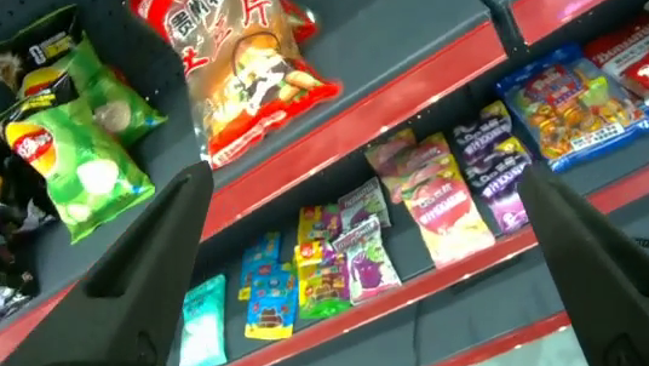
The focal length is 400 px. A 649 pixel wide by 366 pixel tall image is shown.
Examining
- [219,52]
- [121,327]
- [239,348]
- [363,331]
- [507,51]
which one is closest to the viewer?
[121,327]

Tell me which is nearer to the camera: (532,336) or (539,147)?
(539,147)

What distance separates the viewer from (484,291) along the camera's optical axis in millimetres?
1003

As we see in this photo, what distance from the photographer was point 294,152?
1.389 ft

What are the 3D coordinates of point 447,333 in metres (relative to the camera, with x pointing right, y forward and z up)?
(0.317, 1.002, -0.388)

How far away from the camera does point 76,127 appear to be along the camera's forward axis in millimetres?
521

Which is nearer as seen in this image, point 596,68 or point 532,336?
point 596,68

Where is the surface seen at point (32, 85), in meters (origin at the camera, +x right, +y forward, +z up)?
(-0.395, 0.555, 0.131)

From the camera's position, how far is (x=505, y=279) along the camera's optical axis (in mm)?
992

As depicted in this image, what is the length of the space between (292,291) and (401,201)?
29.2 centimetres

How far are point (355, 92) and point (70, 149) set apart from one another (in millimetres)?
370

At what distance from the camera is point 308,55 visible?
49.7 cm

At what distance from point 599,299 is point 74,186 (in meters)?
0.577

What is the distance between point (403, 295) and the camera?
72.4cm

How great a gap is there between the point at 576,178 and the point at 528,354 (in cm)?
56.0

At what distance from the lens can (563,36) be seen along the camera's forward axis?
743 millimetres

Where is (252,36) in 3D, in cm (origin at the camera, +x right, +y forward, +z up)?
(-7.5, 42.7, 15.3)

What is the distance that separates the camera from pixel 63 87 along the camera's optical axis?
0.513 metres

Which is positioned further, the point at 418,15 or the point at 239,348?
the point at 239,348

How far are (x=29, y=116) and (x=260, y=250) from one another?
1.781ft

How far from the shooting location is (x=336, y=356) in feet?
3.693

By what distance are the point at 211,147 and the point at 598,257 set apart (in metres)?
0.436

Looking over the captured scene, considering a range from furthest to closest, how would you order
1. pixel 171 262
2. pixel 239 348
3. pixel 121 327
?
pixel 239 348
pixel 171 262
pixel 121 327
